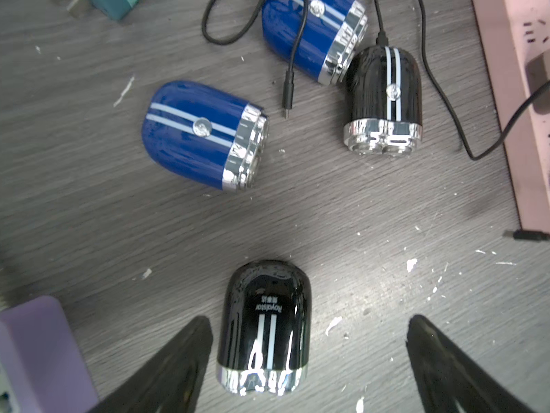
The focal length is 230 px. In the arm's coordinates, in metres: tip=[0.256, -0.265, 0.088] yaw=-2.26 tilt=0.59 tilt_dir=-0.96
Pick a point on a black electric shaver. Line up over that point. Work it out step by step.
Black electric shaver: pixel (265, 330)
Spot straight below the gripper: (292, 297)
Gap right in the picture ≈ -0.016 m
Gap up in the picture ≈ -0.016 m
Picture right, in the arm's axes = (cos(yaw), sin(yaw)) = (cos(-2.26), sin(-2.26)) = (-0.636, -0.772)
Picture up, in the arm's axes = (-sin(yaw), cos(yaw)) = (0.772, -0.636)
Move = gap right × picture right + gap up × picture up = -0.016 × (-0.636, -0.772) + (-0.016) × (0.772, -0.636) = (-0.002, 0.023) m
New position = tip + move = (0.256, -0.265) + (-0.002, 0.023) = (0.254, -0.242) m
Length of the move = √((-0.002)² + 0.023²) = 0.023 m
Lined up before the move (within 0.02 m)? 0.023 ≥ 0.02, so no
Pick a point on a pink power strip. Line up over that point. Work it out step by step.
Pink power strip: pixel (545, 149)
Spot straight below the gripper: (292, 297)
Gap right in the picture ≈ 0.199 m
Gap up in the picture ≈ 0.093 m
Picture right, in the arm's axes = (cos(yaw), sin(yaw)) = (cos(-2.26), sin(-2.26)) = (-0.636, -0.772)
Picture up, in the arm's axes = (-sin(yaw), cos(yaw)) = (0.772, -0.636)
Move = gap right × picture right + gap up × picture up = 0.199 × (-0.636, -0.772) + 0.093 × (0.772, -0.636) = (-0.055, -0.213) m
New position = tip + move = (0.256, -0.265) + (-0.055, -0.213) = (0.201, -0.478) m
Length of the move = √((-0.055)² + (-0.213)²) = 0.220 m
Lined up before the move (within 0.02 m)? 0.220 ≥ 0.02, so no
